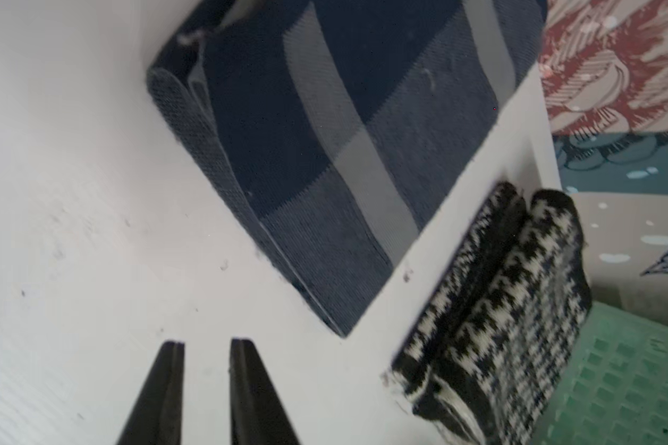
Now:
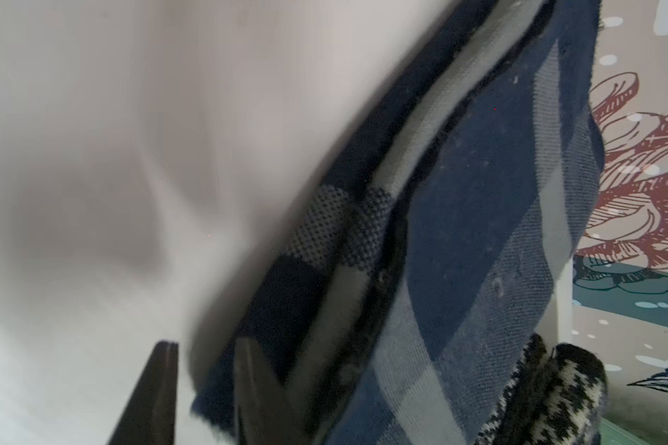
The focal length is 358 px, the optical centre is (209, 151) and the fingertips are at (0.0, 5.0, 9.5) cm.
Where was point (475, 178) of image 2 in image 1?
out of view
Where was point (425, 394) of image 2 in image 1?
[362, 155]
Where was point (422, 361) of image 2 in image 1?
[353, 120]
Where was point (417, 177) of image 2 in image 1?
out of view
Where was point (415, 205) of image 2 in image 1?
out of view
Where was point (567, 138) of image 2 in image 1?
out of view
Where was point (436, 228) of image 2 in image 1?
out of view
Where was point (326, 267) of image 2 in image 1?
out of view
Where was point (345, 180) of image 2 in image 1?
out of view
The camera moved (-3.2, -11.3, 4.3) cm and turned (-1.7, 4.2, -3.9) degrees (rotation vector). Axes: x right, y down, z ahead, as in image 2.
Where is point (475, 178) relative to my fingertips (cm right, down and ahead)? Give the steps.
In image 1: out of view, so can't triangulate
Estimated depth ≈ 16.0 cm
Right of the camera = (x - centre x) × depth / focal length = (475 - 209) × 16.0 / 358 = 11.9 cm
Down from the camera = (y - centre y) × depth / focal length = (178 - 151) × 16.0 / 358 = 1.2 cm
From the fingertips = (right, down, depth) - fingertips = (11.9, 1.2, 16.0) - (0.0, 5.0, 9.5) = (11.9, -3.8, 6.5) cm
Between the fingers? no
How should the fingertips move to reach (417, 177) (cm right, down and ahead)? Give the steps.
In image 1: out of view, so can't triangulate
Estimated depth ≈ 13.4 cm
Right of the camera = (x - centre x) × depth / focal length = (417 - 209) × 13.4 / 358 = 7.8 cm
Down from the camera = (y - centre y) × depth / focal length = (177 - 151) × 13.4 / 358 = 1.0 cm
From the fingertips = (right, down, depth) - fingertips = (7.8, 1.0, 13.4) - (0.0, 5.0, 9.5) = (7.8, -4.0, 3.9) cm
Between the fingers? no
